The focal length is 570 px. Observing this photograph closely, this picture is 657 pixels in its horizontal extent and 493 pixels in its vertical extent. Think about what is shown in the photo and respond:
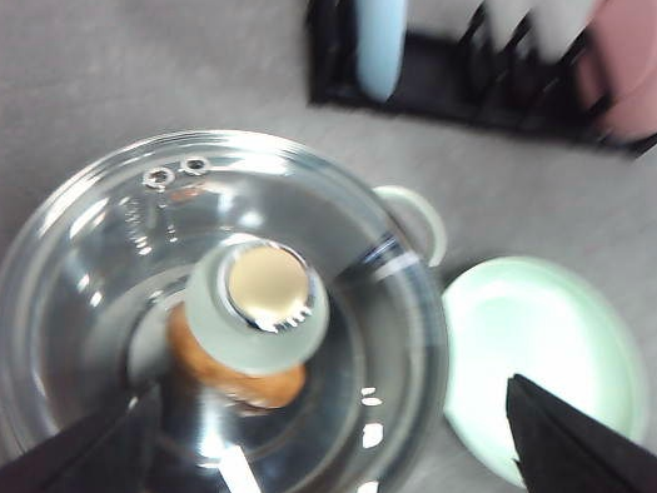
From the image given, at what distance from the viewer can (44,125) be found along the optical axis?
1.588 ft

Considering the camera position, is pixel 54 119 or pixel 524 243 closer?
pixel 54 119

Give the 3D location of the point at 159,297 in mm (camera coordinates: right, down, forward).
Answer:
(-118, 36, 400)

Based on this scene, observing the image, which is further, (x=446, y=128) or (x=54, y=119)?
(x=446, y=128)

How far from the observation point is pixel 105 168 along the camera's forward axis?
0.32 m

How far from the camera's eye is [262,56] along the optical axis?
58.4 centimetres

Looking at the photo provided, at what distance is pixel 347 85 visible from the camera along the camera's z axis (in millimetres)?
563

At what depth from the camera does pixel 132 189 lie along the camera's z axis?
33.3cm

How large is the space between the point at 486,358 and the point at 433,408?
20.4cm

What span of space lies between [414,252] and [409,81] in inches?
12.12

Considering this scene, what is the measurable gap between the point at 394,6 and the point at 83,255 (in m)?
0.29

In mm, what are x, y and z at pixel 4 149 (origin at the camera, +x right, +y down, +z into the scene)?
(-259, -78, 465)

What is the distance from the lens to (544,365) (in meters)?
0.52

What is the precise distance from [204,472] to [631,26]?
576mm

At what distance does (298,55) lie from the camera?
1.962 ft

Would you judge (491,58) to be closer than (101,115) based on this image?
No

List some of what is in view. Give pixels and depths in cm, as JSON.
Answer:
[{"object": "knob", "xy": [257, 305], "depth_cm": 26.0}]

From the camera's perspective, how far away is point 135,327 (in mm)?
390
